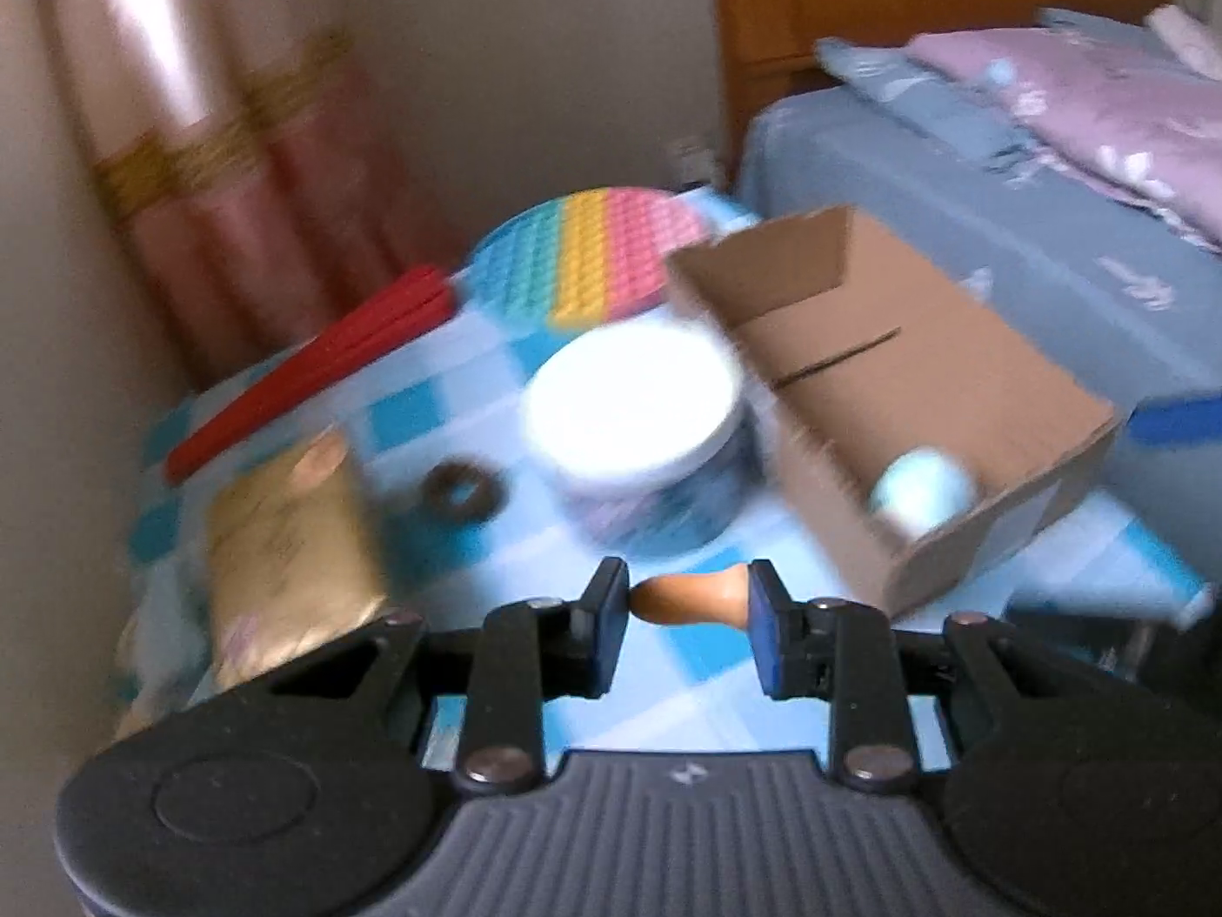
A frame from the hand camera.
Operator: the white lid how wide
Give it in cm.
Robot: 10.0
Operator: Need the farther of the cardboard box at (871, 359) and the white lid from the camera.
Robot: cardboard box
